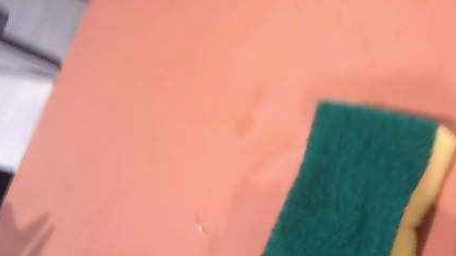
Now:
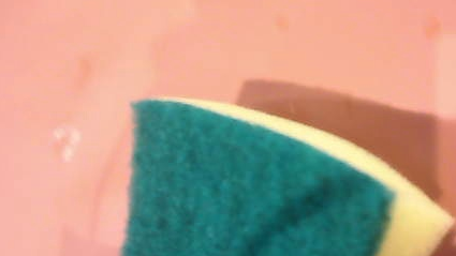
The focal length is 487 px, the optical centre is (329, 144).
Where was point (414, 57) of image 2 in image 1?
[435, 69]
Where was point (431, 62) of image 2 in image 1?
[443, 70]
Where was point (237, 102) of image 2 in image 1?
[349, 94]
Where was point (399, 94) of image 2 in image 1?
[428, 84]
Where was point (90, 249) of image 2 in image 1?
[256, 176]
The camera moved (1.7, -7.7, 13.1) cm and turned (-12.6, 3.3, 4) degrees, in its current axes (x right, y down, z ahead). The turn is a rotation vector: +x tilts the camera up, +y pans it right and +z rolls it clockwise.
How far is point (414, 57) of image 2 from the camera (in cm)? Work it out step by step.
Same point in image 1: (435, 69)
Lens distortion: small
With the camera's turn undone = (435, 69) rotated by (12.6, -3.3, -4) degrees = (402, -52)
Shift in y = -52 - 57 = -109 px
Pixels from centre = -52 - 144 = -196 px
Depth = (focal length * move down - pixels from centre * move ahead) / shift = (487 * (-7.7) - (-196) * 13.1) / (-109) = (-3749.9 - (-2567.6)) / (-109) = -1182.3 / (-109) = 10.8 cm
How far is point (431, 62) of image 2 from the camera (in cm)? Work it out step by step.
Same point in image 1: (443, 70)
Lens distortion: small
With the camera's turn undone = (443, 70) rotated by (12.6, -3.3, -4) degrees = (410, -51)
Shift in y = -51 - 62 = -113 px
Pixels from centre = -51 - 144 = -195 px
Depth = (focal length * move down - pixels from centre * move ahead) / shift = (487 * (-7.7) - (-195) * 13.1) / (-113) = (-3749.9 - (-2554.5)) / (-113) = -1195.4 / (-113) = 10.6 cm
